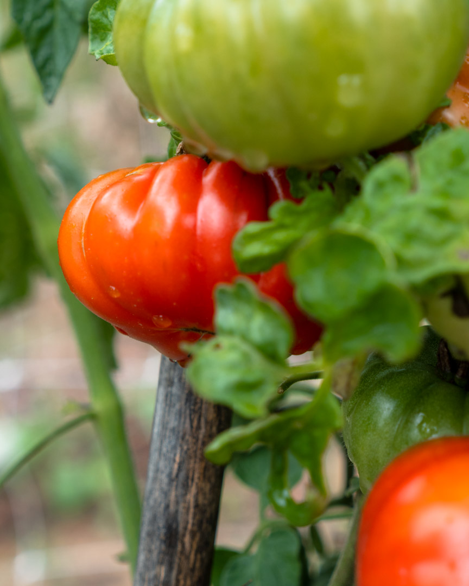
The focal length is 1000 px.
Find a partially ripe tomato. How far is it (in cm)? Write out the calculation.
Location: (169, 248)
Edge pixels: (59, 246), (283, 267)
Apparent size = sqrt((283 - 59)^2 + (267 - 246)^2) = 225 px
Physical size: about 7.8 cm
Distance = focal length * physical size / apparent size = 1000 * 7.8 / 225 = 34.7 cm
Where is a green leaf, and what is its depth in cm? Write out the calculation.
Location: (242, 351)
Edge pixels: (234, 411), (252, 284)
Apparent size = sqrt((252 - 234)^2 + (411 - 284)^2) = 128 px
Physical size: about 3.5 cm
Distance = focal length * physical size / apparent size = 1000 * 3.5 / 128 = 27.3 cm
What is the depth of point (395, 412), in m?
0.367
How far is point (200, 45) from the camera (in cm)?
28.2
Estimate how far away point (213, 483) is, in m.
0.460
